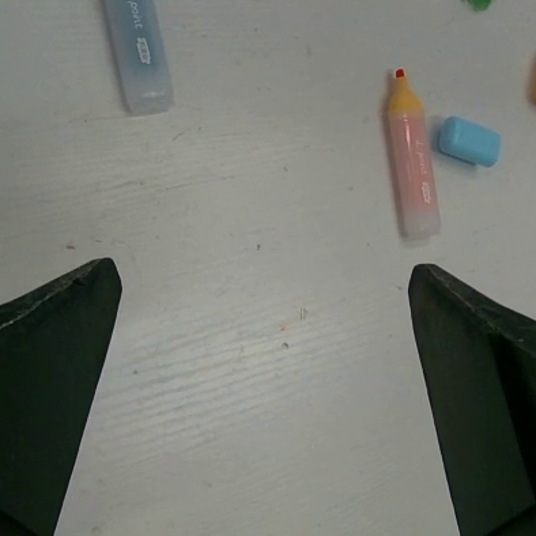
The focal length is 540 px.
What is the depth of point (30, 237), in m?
0.24
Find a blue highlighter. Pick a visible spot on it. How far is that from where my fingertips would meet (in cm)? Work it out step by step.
Where the fingertips would meet: pixel (261, 274), depth ≈ 14.9 cm
Blue highlighter: pixel (132, 19), depth ≈ 25.6 cm
Forward = object depth − fingertip depth = 25.6 − 14.9 = 10.7 cm
Right of the fingertips ≈ -6.6 cm
Down from the fingertips ≈ -11.1 cm
Distance = √(forward² + right² + down²) = √(10.7² + (-6.6)² + (-11.1)²) = 16.8 cm
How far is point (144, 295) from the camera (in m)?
0.26
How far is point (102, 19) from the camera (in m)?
0.26
